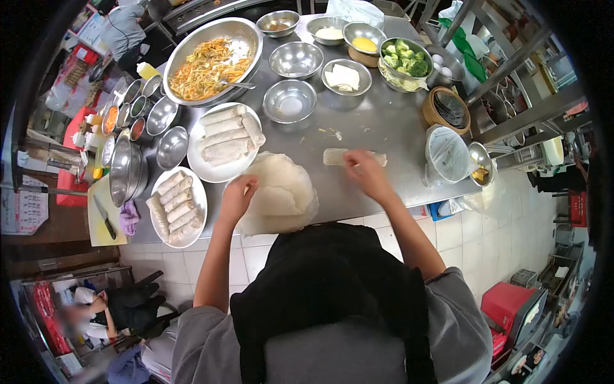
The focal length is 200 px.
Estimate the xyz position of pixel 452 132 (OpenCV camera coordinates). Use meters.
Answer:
(0.472, -0.209, 0.454)

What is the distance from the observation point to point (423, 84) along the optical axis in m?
0.46

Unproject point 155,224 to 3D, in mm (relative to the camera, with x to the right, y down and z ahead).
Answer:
(-490, 82, 525)

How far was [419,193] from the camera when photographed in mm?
511

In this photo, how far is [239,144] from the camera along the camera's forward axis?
0.50 m

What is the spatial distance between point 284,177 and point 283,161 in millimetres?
45

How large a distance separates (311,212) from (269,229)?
0.421 feet

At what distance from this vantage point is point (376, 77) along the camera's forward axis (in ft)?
1.95

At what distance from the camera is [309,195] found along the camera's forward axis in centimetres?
52.6

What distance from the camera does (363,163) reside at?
1.297ft

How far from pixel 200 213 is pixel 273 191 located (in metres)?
0.24

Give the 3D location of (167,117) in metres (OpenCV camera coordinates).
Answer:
(-0.519, -0.320, 0.590)

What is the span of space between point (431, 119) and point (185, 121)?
86.1 centimetres

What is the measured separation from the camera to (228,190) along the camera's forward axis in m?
0.42

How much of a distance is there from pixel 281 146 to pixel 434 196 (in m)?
0.50

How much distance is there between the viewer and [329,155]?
20.19 inches

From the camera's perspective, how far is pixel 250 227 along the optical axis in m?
0.55

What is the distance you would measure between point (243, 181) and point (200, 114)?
0.38 m
